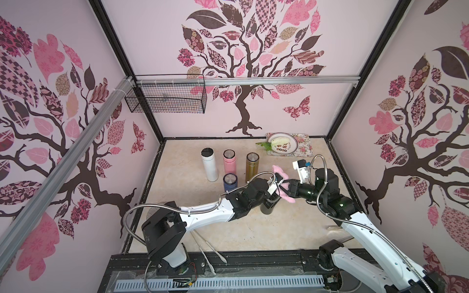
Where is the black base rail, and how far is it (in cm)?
(121, 266), 75.9 cm
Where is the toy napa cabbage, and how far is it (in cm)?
(282, 144), 117.8 cm
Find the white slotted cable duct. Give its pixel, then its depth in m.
(314, 280), 0.716 m
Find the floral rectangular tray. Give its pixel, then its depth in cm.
(304, 149), 117.5 cm
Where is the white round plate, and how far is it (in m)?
(293, 141), 1.185 m
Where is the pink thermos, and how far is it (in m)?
(229, 155), 0.862 m
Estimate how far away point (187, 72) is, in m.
0.926
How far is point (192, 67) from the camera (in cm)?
90.3
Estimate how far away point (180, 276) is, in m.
0.725
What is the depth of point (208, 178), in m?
1.012
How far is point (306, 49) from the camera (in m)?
0.845
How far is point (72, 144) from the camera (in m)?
0.597
